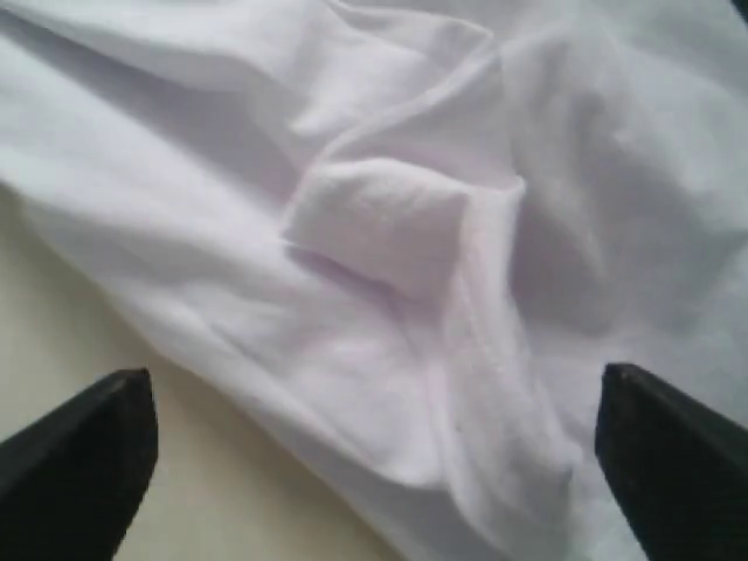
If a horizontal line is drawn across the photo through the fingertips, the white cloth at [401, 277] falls above it.
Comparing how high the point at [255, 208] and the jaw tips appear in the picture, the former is higher.
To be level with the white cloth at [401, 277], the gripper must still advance 2.6 inches.
